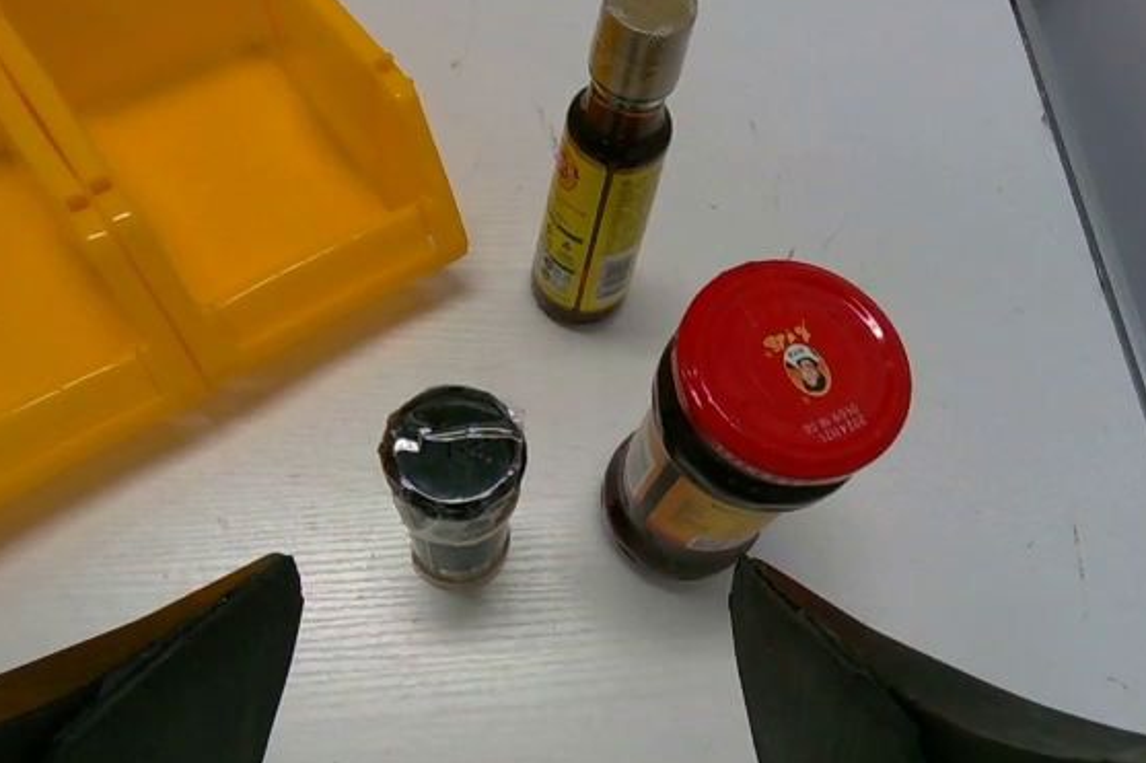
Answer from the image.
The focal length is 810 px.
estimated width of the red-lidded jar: 0.06 m.
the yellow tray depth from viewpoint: 0.36 m.
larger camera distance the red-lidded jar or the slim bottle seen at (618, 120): The slim bottle.
